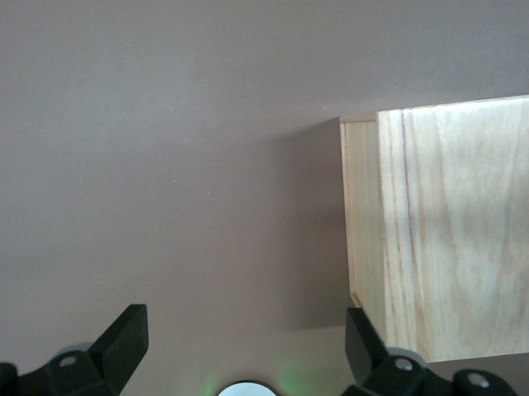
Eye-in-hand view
**Question:** Tell me which way, left or right, the TCP should go for the wooden box at (457, 231).
**Answer:** right

**Question:** how far in front of the tool tip is the wooden box at (457, 231), along the approach
I need it in cm.
**Answer:** 26.2 centimetres

